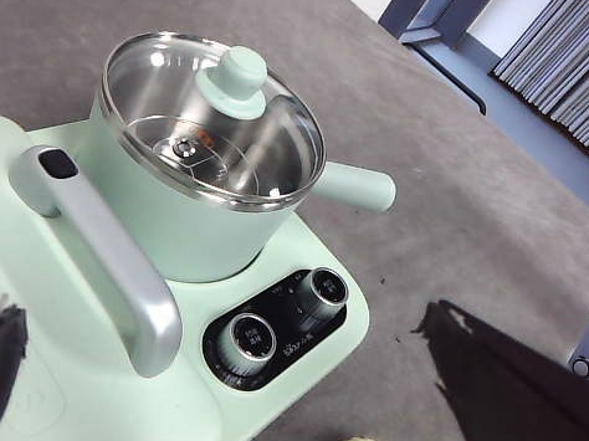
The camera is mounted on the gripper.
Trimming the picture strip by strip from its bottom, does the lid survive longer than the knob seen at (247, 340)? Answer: yes
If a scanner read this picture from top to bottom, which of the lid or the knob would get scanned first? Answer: the lid
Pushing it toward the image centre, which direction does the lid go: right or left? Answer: right
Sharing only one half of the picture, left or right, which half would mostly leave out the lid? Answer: right
